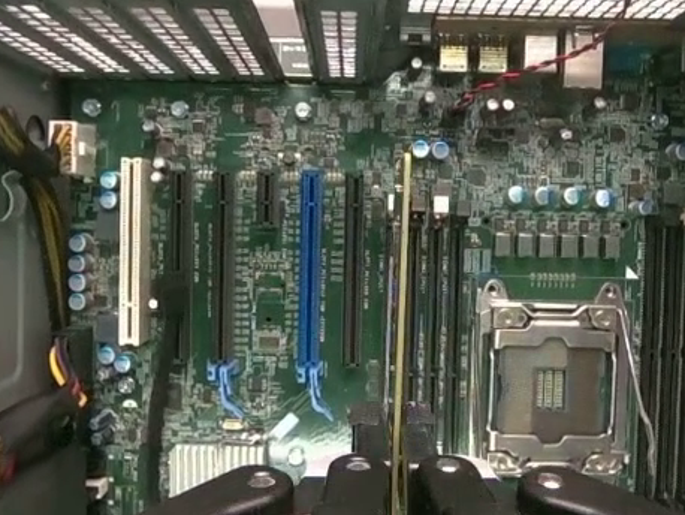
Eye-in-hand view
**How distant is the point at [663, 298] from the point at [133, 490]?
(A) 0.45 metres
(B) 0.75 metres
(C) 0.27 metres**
(C)

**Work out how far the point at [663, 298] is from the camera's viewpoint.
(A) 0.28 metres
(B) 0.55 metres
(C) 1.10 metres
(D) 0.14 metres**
(A)

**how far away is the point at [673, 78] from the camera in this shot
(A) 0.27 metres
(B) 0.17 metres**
(A)

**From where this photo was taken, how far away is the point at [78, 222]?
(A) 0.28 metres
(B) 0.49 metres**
(A)

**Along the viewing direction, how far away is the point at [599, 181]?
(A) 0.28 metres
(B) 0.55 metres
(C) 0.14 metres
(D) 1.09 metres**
(A)

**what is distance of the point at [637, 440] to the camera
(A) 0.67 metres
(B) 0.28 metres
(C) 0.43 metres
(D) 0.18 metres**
(B)

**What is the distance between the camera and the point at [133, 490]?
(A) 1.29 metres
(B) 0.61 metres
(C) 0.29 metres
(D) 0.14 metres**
(C)

